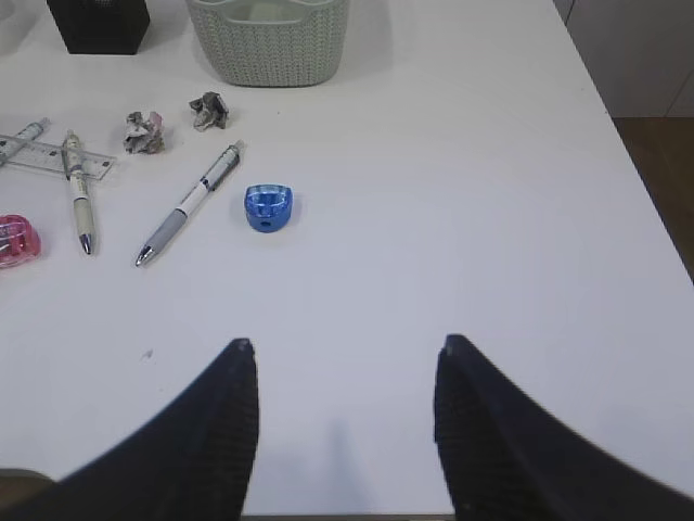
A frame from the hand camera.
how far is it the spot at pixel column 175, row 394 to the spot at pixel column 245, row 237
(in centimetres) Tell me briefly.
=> Estimated: 13.1 centimetres.
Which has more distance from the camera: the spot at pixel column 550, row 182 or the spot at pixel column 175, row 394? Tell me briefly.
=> Farther: the spot at pixel column 550, row 182
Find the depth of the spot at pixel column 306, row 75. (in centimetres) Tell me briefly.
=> Approximately 52.7 centimetres.
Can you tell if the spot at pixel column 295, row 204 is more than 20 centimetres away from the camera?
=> Yes
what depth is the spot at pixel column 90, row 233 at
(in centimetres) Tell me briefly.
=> It's roughly 41.1 centimetres from the lens.
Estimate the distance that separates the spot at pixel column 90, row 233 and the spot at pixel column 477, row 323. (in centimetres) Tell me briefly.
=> Around 29.8 centimetres.
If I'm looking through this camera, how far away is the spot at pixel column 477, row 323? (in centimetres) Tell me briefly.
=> 37.4 centimetres from the camera.
